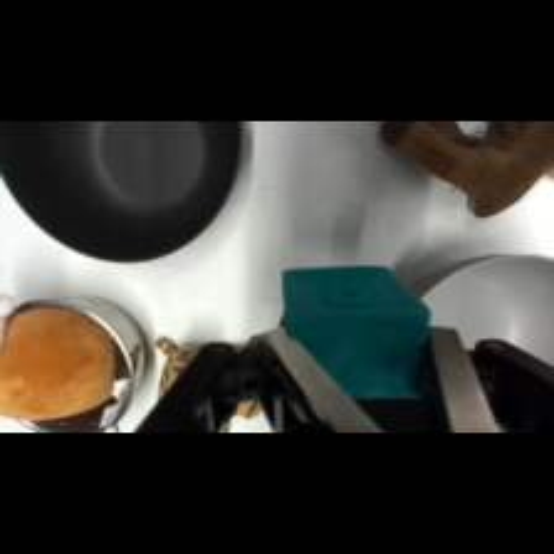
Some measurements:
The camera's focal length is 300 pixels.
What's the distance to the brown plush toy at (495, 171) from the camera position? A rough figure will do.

22 cm

